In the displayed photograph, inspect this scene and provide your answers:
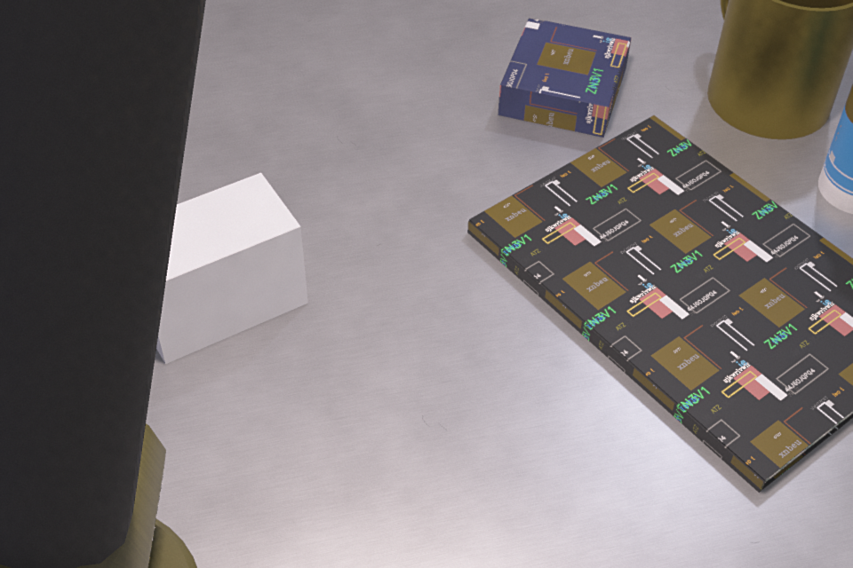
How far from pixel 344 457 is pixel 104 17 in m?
0.41

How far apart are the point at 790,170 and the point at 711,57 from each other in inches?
5.03

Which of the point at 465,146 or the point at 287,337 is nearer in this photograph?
the point at 287,337

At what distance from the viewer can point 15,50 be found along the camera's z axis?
10.53 inches

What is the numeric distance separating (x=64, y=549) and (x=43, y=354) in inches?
4.75

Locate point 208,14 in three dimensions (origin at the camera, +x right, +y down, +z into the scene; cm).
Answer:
(-16.7, -20.7, 91.0)

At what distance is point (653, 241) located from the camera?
0.74 metres

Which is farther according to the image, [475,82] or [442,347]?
[475,82]

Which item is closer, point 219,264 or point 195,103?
point 219,264

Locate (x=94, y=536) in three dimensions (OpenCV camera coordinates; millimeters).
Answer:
(-125, 95, 446)

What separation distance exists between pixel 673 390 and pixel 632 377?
2.8cm

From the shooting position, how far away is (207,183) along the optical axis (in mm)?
786

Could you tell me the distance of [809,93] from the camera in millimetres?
793

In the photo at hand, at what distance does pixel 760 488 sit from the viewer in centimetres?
63.1

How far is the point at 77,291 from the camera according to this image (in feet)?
1.09

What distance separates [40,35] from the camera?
264 mm

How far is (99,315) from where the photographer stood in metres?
0.34
